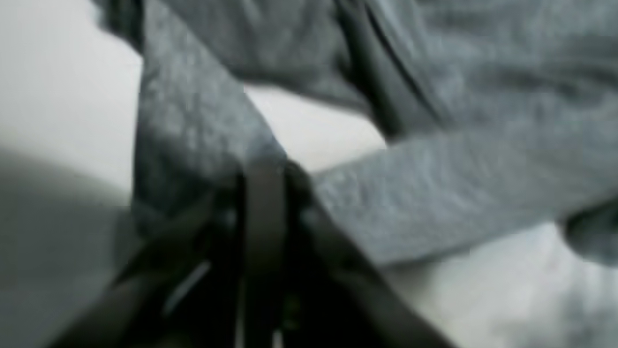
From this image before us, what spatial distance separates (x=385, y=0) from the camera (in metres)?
0.307

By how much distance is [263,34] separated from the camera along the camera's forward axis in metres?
0.267

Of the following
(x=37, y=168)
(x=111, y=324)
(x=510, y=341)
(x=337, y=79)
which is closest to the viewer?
(x=111, y=324)

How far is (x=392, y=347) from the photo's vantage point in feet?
0.212

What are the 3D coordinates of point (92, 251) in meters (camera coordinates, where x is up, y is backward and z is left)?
(-0.039, -0.227, 0.109)

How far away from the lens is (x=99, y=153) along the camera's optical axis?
0.752ft

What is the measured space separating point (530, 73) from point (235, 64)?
241mm

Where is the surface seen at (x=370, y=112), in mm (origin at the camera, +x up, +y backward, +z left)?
(38, -314, -37)

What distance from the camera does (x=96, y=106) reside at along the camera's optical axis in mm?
229

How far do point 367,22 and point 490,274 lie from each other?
21.8 centimetres

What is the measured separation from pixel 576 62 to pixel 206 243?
0.414 meters

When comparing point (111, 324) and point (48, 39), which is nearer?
point (111, 324)

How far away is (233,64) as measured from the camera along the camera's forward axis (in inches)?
10.24

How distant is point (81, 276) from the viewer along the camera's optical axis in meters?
0.224

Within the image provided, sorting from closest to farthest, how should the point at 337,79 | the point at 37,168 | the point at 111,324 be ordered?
1. the point at 111,324
2. the point at 37,168
3. the point at 337,79

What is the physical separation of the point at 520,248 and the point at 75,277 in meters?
0.338

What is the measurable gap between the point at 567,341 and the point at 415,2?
32.9 centimetres

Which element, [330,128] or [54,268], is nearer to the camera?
[54,268]

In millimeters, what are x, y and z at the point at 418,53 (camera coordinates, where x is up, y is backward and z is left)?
(75, -320, -67)

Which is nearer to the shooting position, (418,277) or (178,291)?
(178,291)

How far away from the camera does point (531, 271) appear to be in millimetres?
415

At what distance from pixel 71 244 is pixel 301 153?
0.138 metres

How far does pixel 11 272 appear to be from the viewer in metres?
0.207
